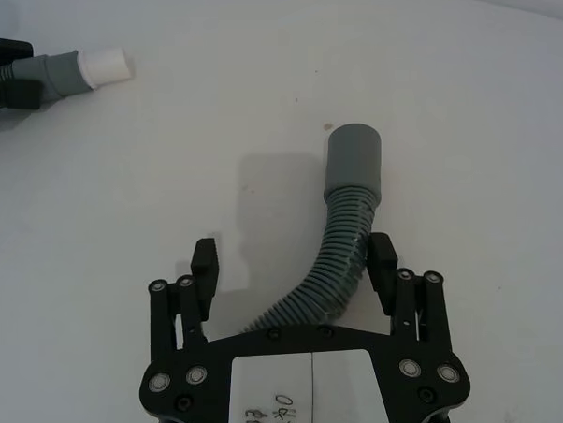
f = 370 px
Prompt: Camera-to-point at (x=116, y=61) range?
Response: 21.6 cm

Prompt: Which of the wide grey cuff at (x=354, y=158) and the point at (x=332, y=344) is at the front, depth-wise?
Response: the point at (x=332, y=344)

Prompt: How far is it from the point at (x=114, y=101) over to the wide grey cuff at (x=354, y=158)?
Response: 15.0 cm

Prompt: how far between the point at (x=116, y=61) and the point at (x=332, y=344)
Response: 20.2 cm

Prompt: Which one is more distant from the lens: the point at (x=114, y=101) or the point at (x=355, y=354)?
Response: the point at (x=114, y=101)

